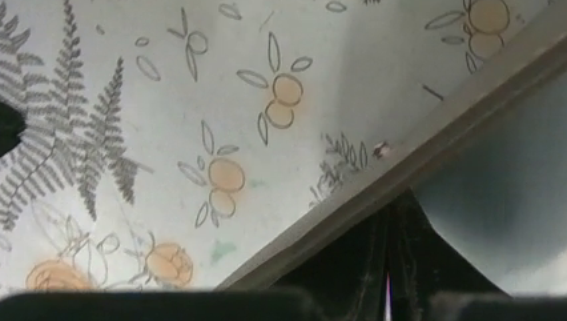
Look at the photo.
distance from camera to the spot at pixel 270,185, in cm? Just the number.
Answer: 18.0
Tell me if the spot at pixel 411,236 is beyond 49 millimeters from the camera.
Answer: Yes.
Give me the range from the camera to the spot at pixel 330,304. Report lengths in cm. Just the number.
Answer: 7.5
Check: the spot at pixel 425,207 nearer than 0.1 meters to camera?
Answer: No.
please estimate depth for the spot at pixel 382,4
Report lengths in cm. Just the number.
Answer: 14.6
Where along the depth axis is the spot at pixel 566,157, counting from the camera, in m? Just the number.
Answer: 0.135
